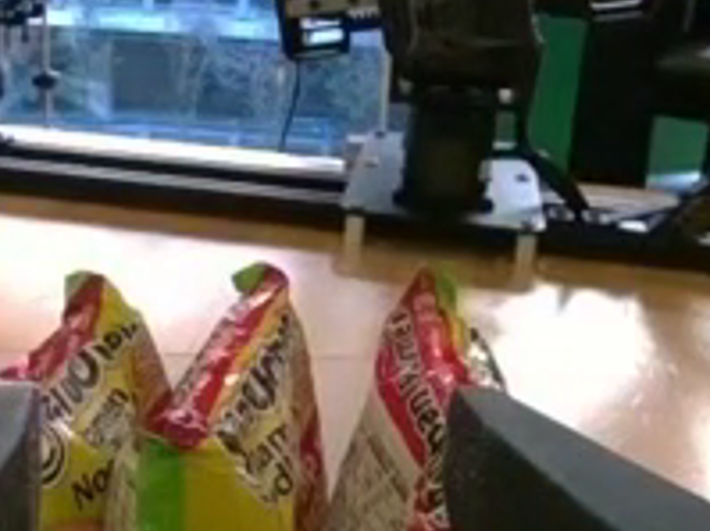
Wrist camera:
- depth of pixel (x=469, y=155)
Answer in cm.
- 76.0 cm.
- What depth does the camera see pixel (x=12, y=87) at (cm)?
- 277.6 cm.
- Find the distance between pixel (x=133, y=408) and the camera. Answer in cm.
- 33.6 cm.
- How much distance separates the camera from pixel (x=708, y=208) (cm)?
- 76.9 cm.
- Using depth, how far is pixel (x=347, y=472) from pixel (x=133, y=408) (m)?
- 0.065 m.
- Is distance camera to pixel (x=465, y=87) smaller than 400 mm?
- No.
